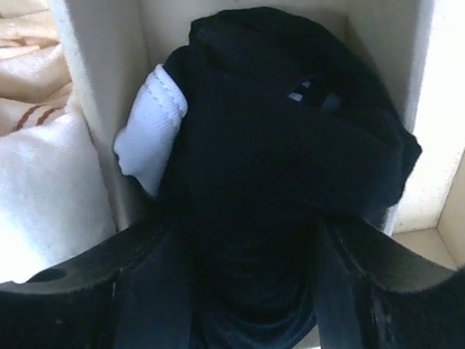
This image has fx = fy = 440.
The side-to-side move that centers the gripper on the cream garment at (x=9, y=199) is 4.3cm left.
